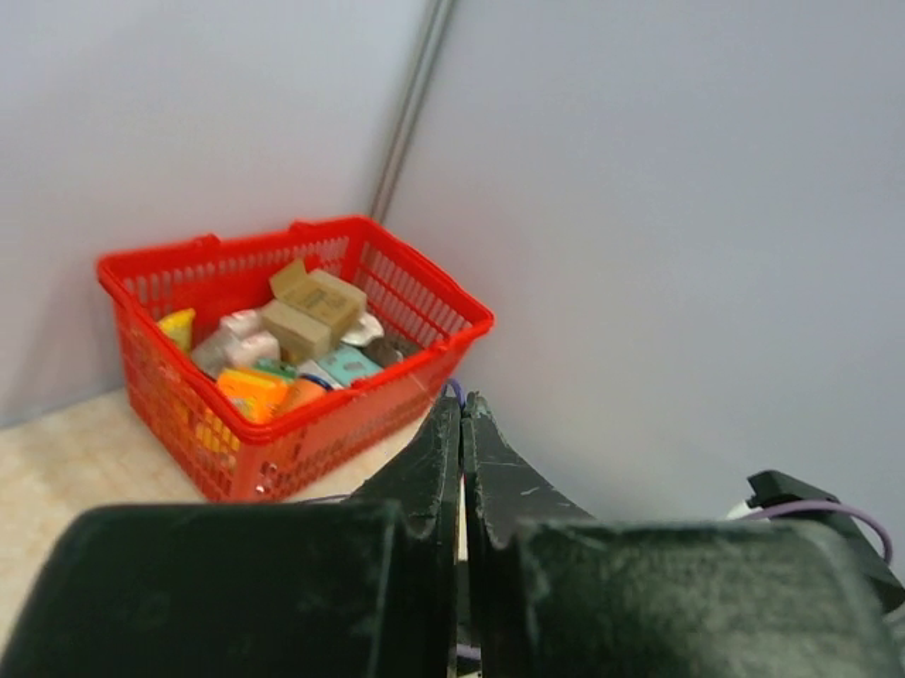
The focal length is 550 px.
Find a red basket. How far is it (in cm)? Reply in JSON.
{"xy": [236, 459], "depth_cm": 59.1}
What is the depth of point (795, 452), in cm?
75.1
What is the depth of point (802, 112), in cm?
63.9
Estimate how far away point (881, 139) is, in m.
0.606
